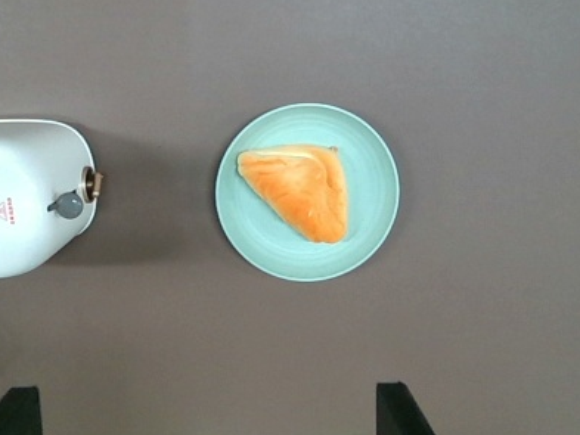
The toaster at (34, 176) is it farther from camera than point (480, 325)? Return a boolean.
false
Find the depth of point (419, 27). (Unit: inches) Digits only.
23.5
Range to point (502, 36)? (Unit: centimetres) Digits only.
60.3
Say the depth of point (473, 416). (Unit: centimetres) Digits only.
71.7
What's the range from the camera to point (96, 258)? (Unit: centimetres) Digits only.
65.1
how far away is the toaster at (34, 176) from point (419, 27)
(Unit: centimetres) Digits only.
41.1
